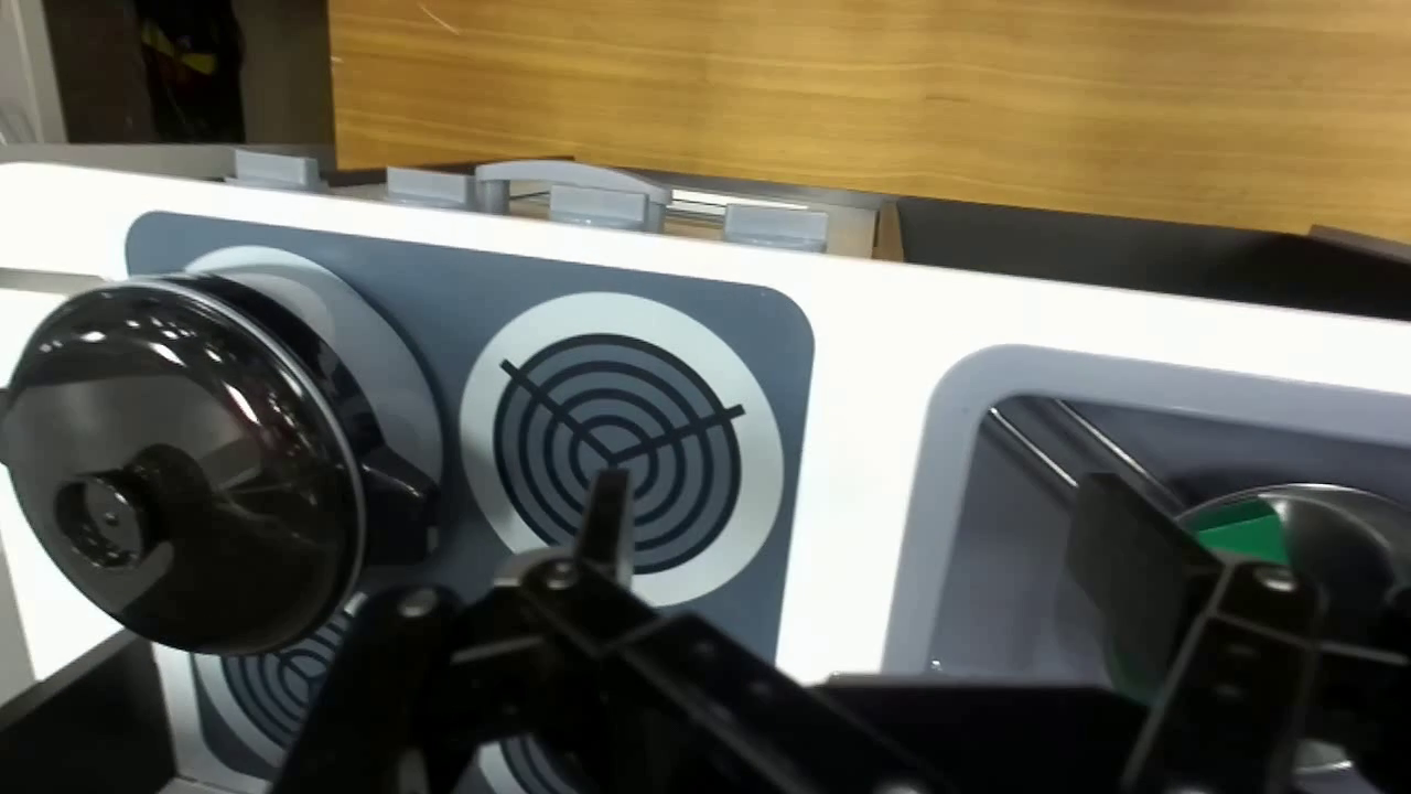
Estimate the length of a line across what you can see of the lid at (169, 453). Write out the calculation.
Physical span ≈ 12.1 cm
Opposite edges: (48, 317), (319, 622)
Span in the image = √((319 - 48)² + (622 - 317)²) = 408 px
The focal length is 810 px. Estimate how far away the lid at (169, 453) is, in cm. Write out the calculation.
Distance from the camera = focal length × physical span / span in the image = 810 × 12.1 / 408 = 24.0 cm
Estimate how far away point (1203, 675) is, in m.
0.088
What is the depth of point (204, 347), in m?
0.228
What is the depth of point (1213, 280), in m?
0.618
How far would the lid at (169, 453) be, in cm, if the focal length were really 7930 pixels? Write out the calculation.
Distance from the camera = focal length × physical span / span in the image = 7930 × 12.1 / 408 = 235.2 cm
